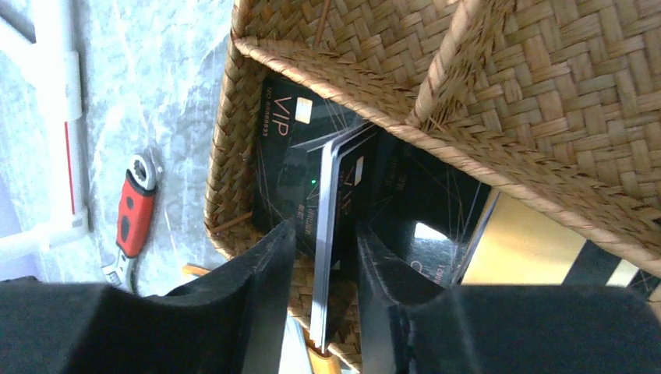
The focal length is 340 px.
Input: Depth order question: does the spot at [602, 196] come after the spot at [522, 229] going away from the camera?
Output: no
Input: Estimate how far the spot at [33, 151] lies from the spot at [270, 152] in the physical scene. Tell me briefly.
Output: Measured point to point, the spot at [270, 152] and the spot at [33, 151] are 49.0 cm apart.
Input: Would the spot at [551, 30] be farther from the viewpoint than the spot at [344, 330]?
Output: no
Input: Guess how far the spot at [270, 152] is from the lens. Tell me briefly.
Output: From the viewpoint of this photo, the spot at [270, 152] is 17.7 cm away.
